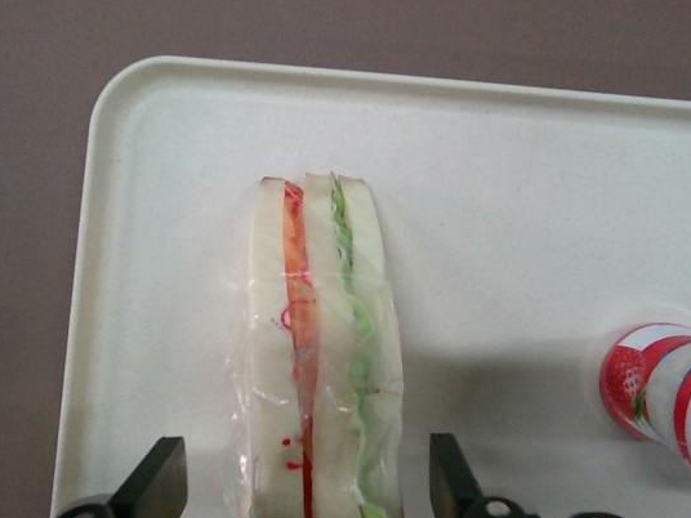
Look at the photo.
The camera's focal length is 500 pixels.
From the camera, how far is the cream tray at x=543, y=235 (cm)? 21.5 centimeters
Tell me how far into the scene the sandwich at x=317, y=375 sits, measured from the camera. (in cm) 14.1 centimeters
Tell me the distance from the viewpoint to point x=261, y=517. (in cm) 12.5 centimeters
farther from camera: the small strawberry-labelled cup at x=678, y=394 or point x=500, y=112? point x=500, y=112
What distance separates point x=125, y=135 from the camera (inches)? 8.8 inches
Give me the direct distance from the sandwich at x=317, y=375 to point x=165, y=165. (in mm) 132 millimeters
